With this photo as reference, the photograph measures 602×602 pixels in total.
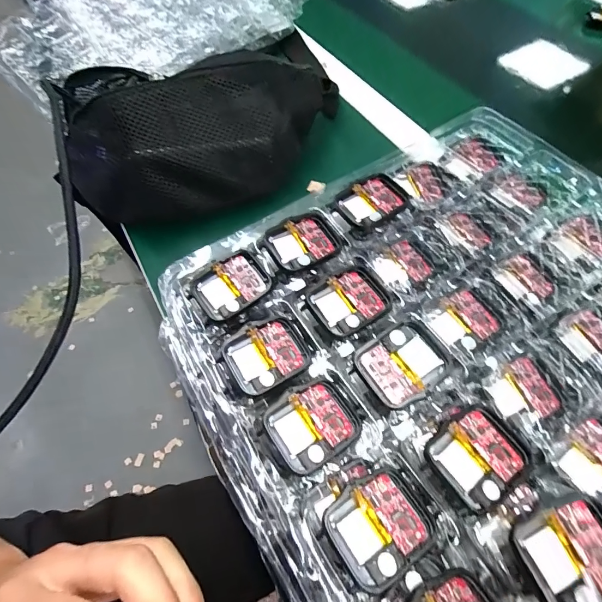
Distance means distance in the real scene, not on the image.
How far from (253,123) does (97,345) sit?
99.0 centimetres

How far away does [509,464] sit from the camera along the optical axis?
17.7 cm

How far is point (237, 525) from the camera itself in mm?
491

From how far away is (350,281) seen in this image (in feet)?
0.75

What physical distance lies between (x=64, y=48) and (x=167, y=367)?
787 mm

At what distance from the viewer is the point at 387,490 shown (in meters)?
0.18

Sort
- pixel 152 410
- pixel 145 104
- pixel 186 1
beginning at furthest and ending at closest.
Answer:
pixel 152 410 > pixel 186 1 > pixel 145 104

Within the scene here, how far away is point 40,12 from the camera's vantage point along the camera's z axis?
521mm

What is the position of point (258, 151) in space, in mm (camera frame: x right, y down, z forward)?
(-40, -140, 360)

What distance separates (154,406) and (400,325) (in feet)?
3.18

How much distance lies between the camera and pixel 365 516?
0.566 ft

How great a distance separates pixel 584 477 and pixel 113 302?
47.77 inches

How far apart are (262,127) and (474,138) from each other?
18.1 cm

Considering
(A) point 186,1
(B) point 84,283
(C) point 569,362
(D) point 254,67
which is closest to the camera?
(C) point 569,362

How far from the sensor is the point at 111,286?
1192 millimetres

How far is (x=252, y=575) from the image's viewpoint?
1.563 feet

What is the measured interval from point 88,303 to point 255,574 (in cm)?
96.3

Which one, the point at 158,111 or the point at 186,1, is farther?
the point at 186,1

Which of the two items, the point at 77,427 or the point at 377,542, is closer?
the point at 377,542

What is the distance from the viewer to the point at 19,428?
1.02m

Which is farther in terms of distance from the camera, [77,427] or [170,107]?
[77,427]

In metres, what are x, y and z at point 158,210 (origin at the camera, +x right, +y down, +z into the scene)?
(-0.131, -0.083, 0.355)

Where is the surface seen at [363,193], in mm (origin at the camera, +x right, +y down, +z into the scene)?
(43, -73, 262)
